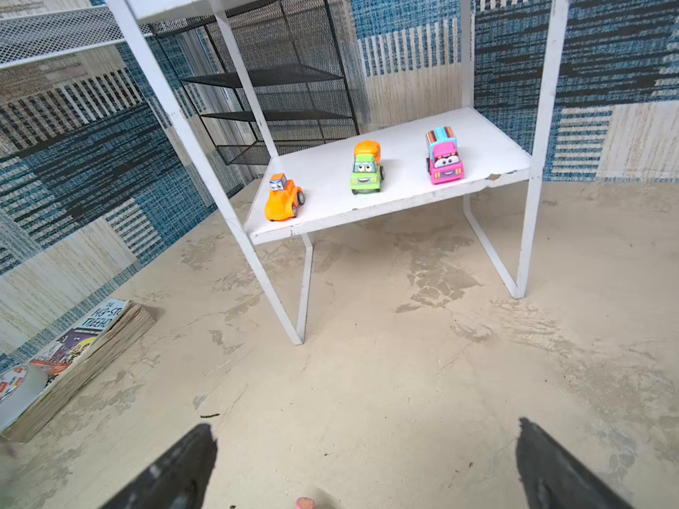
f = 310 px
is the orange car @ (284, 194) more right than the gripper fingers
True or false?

false

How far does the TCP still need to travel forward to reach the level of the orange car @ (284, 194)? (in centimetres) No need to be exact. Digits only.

24

